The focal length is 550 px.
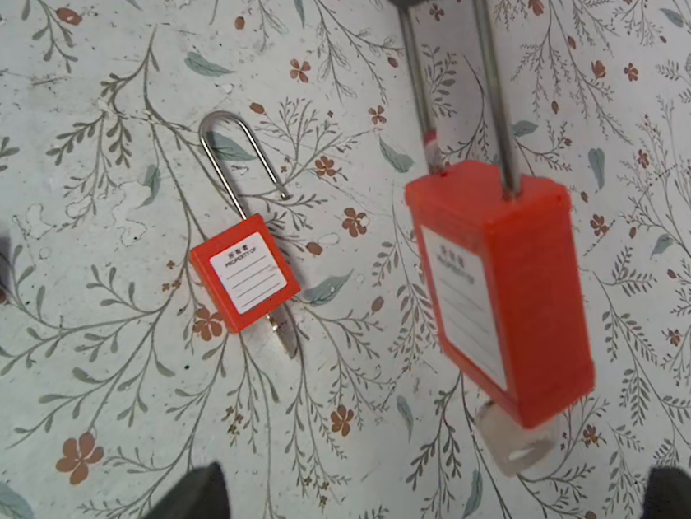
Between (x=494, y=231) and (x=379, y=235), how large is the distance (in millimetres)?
247

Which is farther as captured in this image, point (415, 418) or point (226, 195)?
point (415, 418)

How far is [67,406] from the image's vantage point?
0.942ft

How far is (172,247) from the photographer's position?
0.307m

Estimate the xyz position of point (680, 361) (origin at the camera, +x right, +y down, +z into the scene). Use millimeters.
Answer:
(269, 77, 418)

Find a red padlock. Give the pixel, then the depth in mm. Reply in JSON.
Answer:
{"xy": [500, 286], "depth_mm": 102}

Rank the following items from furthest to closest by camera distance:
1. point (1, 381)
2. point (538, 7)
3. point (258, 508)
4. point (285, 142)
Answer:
point (538, 7) → point (285, 142) → point (258, 508) → point (1, 381)

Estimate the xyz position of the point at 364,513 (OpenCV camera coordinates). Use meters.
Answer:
(0.014, 0.128, 0.326)

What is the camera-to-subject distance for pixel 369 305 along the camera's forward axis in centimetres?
33.8

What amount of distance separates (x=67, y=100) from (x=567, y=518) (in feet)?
1.230

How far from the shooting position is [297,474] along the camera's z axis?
1.039 feet

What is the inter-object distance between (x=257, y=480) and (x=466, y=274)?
23.2cm

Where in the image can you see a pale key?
(517, 444)

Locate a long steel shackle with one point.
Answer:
[488, 47]

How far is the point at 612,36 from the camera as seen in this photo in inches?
17.10

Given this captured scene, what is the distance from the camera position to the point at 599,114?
41.9 centimetres

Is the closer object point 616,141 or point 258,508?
point 258,508

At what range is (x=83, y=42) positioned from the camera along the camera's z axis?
302 millimetres

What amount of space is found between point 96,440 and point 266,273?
10.1 cm

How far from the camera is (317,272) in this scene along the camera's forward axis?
33.0cm
